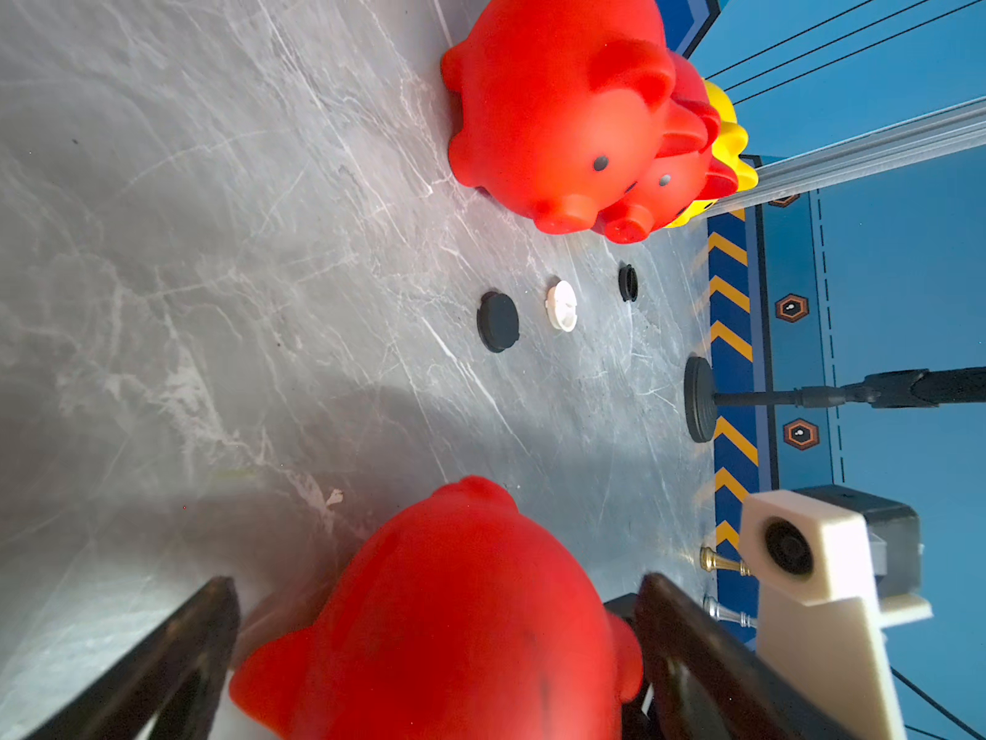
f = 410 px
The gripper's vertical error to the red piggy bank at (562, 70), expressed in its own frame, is 113 mm up.
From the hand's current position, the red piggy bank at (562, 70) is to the right.
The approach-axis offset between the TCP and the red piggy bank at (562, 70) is 149 mm.
